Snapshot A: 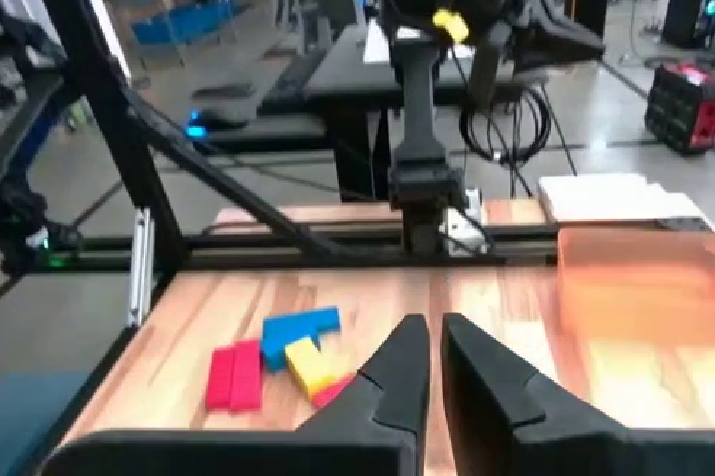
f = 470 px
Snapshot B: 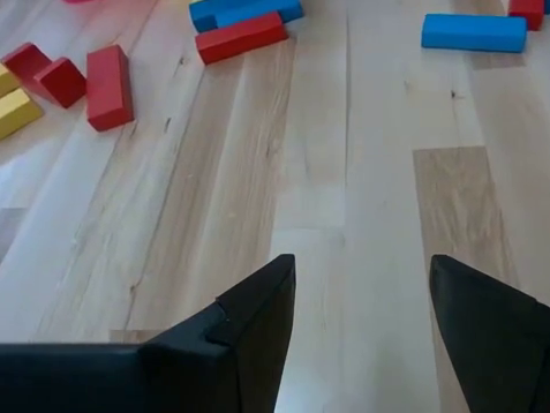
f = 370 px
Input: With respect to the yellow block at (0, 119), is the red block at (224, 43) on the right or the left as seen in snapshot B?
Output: right
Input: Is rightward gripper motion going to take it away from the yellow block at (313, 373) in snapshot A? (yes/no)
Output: yes
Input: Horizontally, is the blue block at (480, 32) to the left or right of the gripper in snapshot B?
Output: right
